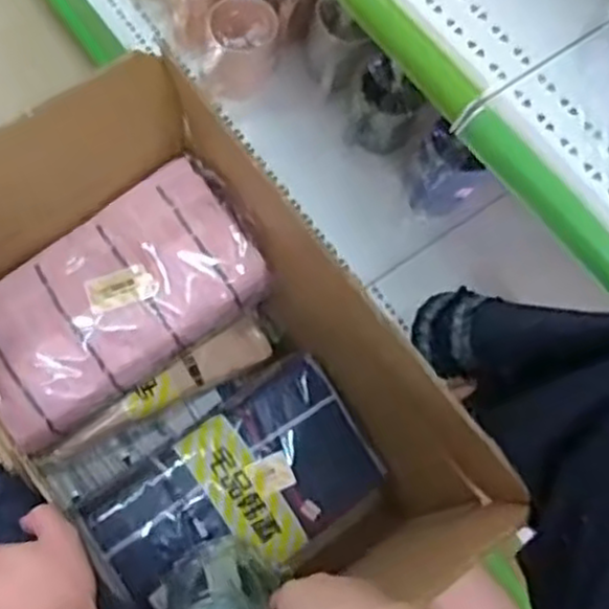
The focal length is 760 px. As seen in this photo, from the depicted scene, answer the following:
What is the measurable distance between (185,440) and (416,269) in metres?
0.355

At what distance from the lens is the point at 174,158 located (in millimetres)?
849

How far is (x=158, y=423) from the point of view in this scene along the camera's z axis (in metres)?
0.975

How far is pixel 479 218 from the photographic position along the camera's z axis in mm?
960

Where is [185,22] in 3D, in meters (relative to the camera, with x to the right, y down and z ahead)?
(-0.153, -0.358, 0.954)

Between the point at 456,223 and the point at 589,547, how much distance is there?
536mm

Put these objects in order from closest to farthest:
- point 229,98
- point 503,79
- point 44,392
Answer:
point 503,79, point 44,392, point 229,98

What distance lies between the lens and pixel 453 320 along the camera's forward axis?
69.0cm

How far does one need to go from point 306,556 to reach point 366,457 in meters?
0.137

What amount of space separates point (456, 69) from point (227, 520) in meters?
0.533

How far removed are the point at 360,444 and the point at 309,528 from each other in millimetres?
118

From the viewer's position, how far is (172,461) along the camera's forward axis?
2.827 ft

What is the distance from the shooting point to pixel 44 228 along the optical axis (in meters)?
0.775

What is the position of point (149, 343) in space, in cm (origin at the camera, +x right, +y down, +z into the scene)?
(-17.2, 4.3, 81.8)

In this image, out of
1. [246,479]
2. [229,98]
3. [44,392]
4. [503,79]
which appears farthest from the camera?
[229,98]

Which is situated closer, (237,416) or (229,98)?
(237,416)

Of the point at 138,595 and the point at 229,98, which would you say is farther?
the point at 229,98

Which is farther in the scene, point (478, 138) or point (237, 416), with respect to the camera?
point (237, 416)

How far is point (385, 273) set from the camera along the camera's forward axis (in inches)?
37.91

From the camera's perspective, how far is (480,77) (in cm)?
59.5

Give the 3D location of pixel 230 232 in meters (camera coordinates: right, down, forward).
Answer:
(-0.084, -0.080, 0.841)

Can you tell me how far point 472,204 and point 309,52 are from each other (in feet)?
0.957

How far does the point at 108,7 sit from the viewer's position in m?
1.047
